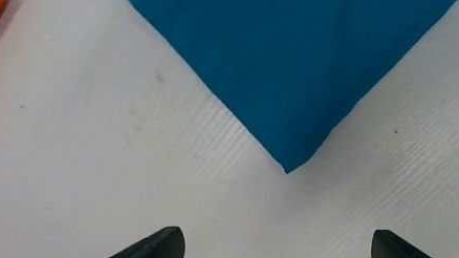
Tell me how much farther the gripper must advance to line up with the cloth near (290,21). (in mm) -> 140mm.
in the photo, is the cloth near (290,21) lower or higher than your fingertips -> Higher.
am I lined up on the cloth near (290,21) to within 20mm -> Yes.
